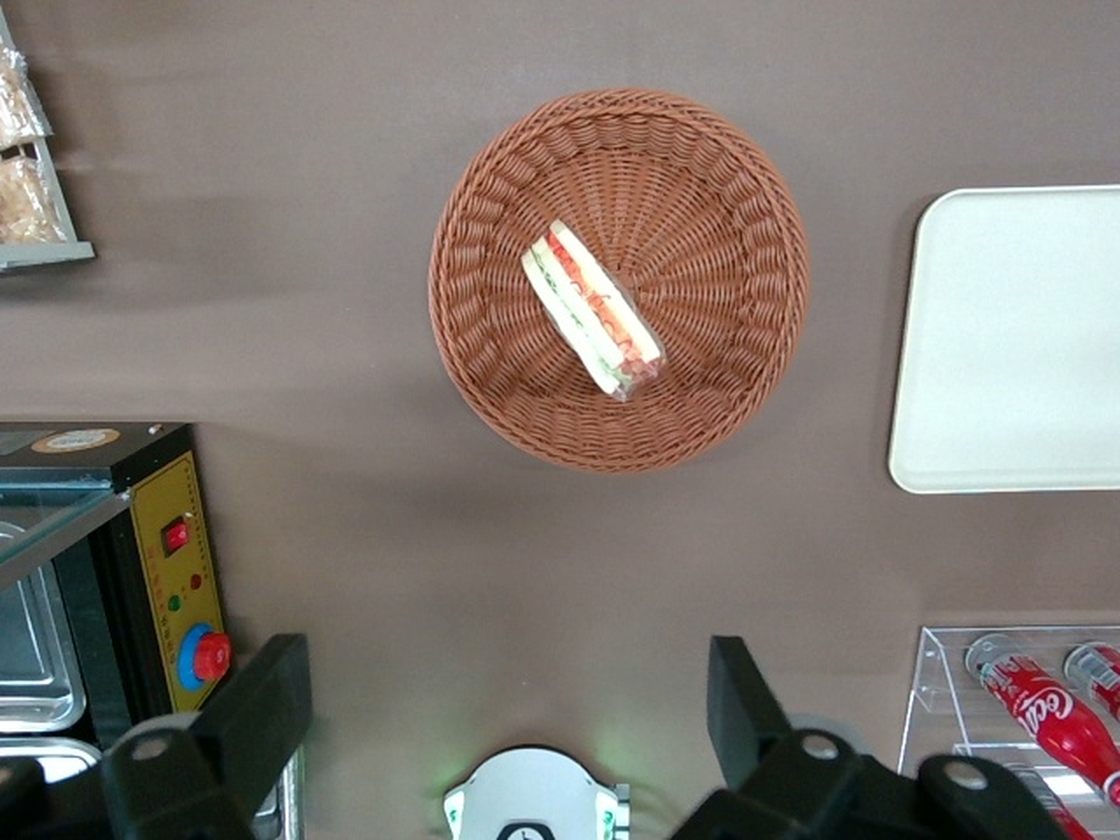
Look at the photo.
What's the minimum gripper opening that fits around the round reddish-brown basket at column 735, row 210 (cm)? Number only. 29
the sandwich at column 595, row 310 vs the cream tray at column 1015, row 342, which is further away cream tray
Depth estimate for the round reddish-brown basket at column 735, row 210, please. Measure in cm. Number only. 54
